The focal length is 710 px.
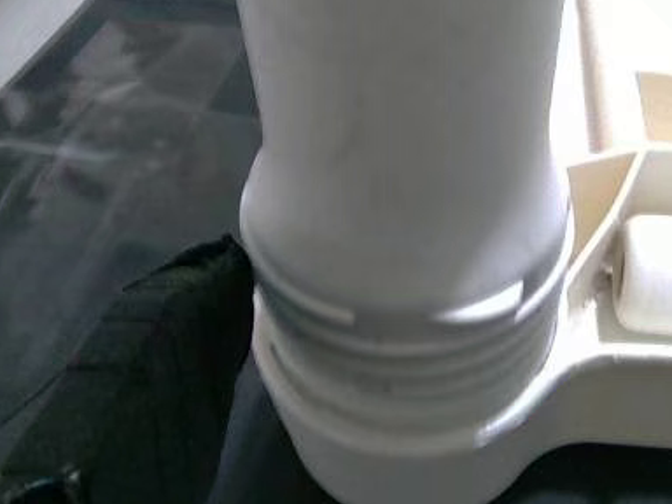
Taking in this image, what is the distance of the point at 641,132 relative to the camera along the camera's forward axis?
12.9 cm

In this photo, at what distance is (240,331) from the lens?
0.098 m

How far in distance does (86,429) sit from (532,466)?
85 millimetres

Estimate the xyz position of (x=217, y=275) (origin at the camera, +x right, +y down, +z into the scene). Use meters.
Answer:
(-0.014, 0.003, 0.090)

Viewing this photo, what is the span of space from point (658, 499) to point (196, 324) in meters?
0.086

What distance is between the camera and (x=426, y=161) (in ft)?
0.236

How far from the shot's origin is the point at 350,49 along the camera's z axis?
63mm

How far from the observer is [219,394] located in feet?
0.295

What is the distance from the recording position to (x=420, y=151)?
0.071 m

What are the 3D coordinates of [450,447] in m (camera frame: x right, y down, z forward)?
(0.017, 0.028, 0.105)

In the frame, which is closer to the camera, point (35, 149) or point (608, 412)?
point (608, 412)

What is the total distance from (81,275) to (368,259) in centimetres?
9.9

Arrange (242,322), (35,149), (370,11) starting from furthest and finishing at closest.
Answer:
1. (35,149)
2. (242,322)
3. (370,11)

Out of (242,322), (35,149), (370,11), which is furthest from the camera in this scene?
(35,149)

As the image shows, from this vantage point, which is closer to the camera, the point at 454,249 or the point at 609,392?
the point at 454,249

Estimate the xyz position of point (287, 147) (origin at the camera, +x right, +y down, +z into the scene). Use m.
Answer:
(-0.005, -0.012, 0.080)

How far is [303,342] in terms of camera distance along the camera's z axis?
0.100 meters

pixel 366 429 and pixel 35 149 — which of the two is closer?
pixel 366 429

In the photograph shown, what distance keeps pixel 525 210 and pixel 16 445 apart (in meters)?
0.057

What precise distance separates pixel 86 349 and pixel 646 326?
8.7cm

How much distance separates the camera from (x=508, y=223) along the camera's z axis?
0.268 ft

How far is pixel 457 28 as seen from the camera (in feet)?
0.198
